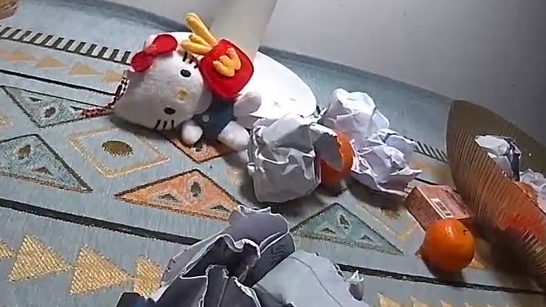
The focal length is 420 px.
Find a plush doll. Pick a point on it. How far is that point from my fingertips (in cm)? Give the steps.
Where the fingertips would meet: pixel (227, 304), depth: about 13.1 cm
Plush doll: pixel (188, 84), depth: about 25.5 cm
Ahead = object depth - fingertip depth = 25.5 - 13.1 = 12.4 cm
Right of the fingertips: about -2.4 cm
Down from the fingertips: about -10.3 cm
Straight-line distance = sqrt(ahead^2 + right^2 + down^2) = sqrt(12.4^2 + (-2.4)^2 + (-10.3)^2) = 16.3 cm
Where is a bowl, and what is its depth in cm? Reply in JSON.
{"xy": [501, 205], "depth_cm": 27.2}
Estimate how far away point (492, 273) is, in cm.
29.4
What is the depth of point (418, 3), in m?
0.425
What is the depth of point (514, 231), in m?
0.267
